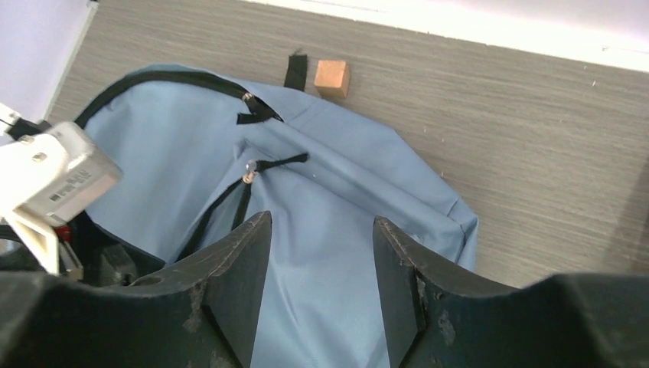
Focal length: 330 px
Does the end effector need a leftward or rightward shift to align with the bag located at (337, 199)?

Right.

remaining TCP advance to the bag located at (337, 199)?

~84 mm.

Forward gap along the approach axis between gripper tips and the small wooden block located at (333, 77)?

~228 mm.

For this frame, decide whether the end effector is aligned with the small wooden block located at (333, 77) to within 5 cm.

No.

